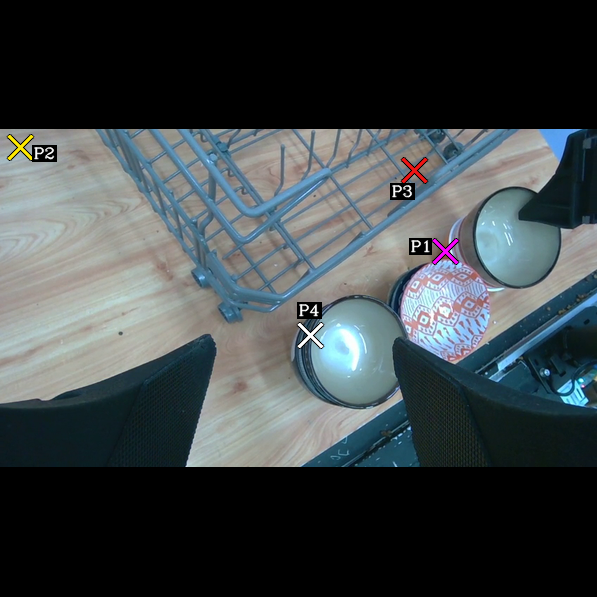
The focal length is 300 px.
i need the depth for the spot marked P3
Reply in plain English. In this image, the depth of the spot marked P3 is roughly 511 mm.
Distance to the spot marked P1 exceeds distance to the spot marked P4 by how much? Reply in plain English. The depth gap between the spot marked P4 and the farther spot marked P1 is 142 mm.
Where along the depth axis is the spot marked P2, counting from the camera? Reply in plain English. Measured from the camera, the spot marked P2 is 362 mm away.
